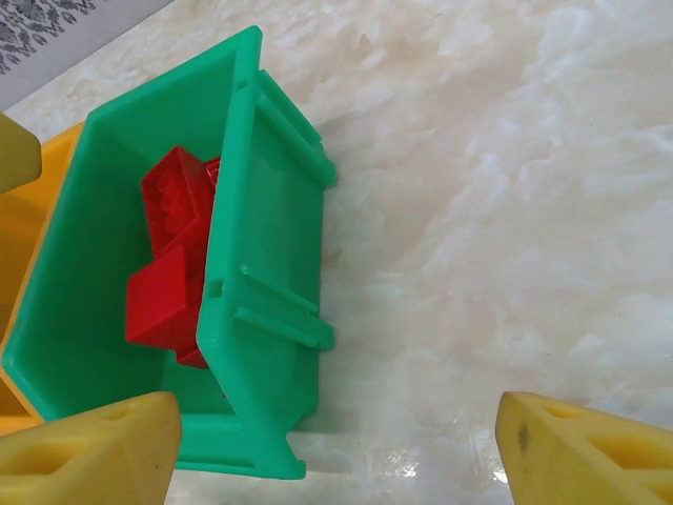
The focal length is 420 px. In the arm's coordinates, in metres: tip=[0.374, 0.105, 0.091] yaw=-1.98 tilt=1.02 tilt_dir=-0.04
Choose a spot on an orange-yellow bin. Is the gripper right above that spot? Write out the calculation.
Orange-yellow bin: pixel (26, 207)
Where the gripper would land: (444, 434)
Error right in the image ~ -0.268 m
Error up in the image ~ 0.155 m
Image right, in the arm's axes = (cos(yaw), sin(yaw)) = (cos(-1.98), sin(-1.98)) = (-0.398, -0.917)
Image up, in the arm's axes = (-sin(yaw), cos(yaw)) = (0.917, -0.398)
Move = error right * image right + error up * image up = -0.268 * (-0.398, -0.917) + 0.155 * (0.917, -0.398) = (0.249, 0.184) m
New position = tip + move = (0.374, 0.105) + (0.249, 0.184) = (0.623, 0.289) m
Distance to move = sqrt(0.249**2 + 0.184**2) = 0.310 m
Lined up (within 0.02 m)? 0.310 >= 0.02, so no
